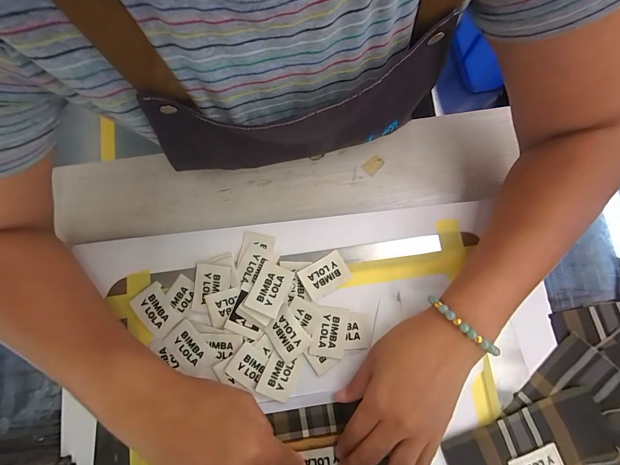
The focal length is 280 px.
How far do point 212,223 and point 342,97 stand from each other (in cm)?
19.7

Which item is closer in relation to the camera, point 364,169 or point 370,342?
point 370,342

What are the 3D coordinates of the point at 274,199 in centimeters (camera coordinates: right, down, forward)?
(-4.1, -3.8, 33.0)

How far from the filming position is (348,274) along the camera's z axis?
0.297 m

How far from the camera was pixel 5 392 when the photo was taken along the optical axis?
28.4cm

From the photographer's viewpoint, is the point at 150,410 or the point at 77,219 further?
the point at 77,219

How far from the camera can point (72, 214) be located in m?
0.326

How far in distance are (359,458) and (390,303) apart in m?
0.136

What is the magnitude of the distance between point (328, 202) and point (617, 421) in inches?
13.74

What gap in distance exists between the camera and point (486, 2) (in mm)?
214

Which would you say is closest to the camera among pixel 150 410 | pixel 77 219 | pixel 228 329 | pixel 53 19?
pixel 53 19

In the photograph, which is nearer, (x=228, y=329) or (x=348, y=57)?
(x=348, y=57)

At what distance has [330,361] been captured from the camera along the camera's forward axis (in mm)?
284

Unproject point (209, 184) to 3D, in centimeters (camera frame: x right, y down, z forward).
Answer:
(-12.0, -5.7, 33.7)

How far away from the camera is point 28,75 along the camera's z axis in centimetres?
18.2

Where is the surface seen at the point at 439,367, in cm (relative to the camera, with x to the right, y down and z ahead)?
(10.5, 10.9, 23.0)

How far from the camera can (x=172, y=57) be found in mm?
196

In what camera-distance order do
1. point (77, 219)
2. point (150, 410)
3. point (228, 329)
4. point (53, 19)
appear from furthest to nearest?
point (77, 219) → point (228, 329) → point (150, 410) → point (53, 19)

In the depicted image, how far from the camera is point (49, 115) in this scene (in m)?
0.230

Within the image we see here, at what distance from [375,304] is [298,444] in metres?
0.150

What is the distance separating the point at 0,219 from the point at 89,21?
184mm

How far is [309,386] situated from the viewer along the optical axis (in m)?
0.280

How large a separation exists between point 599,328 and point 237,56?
416 millimetres
